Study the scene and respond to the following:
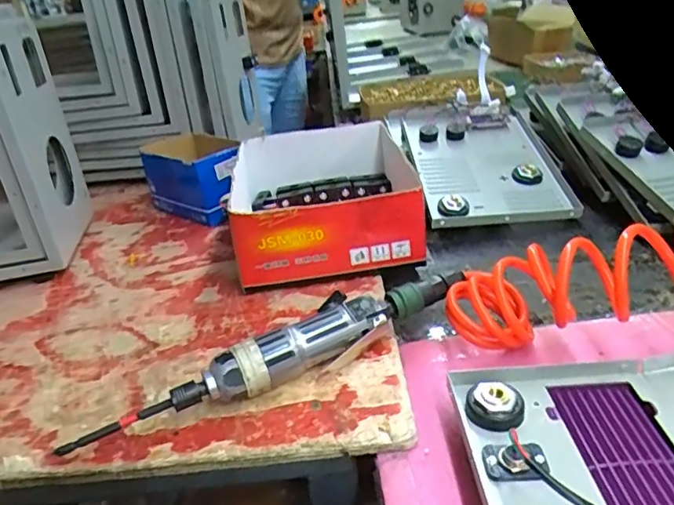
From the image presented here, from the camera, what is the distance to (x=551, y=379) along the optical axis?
40.8 centimetres

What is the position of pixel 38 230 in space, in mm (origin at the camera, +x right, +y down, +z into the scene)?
(-389, -28, 716)

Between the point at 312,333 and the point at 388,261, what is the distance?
0.509ft

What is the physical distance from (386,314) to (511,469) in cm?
17.0

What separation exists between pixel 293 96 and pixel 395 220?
1291mm

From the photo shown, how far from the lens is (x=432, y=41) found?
7.775 ft

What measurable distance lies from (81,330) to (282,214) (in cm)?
24.4

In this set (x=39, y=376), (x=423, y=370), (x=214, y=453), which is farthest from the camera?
(x=39, y=376)

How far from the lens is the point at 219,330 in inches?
20.89

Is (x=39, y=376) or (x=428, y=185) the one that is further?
(x=428, y=185)

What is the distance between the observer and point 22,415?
0.456 m

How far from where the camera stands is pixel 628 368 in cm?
40.6

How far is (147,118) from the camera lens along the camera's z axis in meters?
0.933

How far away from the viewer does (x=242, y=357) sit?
0.421m

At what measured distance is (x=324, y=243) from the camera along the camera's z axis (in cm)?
55.6

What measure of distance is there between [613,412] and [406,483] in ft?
0.504

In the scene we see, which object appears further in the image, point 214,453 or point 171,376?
point 171,376

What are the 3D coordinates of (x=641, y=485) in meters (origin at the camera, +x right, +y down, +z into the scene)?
(0.183, 0.140, 0.330)

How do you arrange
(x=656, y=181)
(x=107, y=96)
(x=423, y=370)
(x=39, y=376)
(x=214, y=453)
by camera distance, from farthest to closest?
(x=107, y=96), (x=656, y=181), (x=39, y=376), (x=423, y=370), (x=214, y=453)

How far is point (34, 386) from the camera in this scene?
0.495 metres

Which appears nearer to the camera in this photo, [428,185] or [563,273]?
[563,273]

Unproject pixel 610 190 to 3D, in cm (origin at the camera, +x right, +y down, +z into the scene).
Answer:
(33.3, -7.5, 66.9)

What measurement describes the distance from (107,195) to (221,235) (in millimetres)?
395
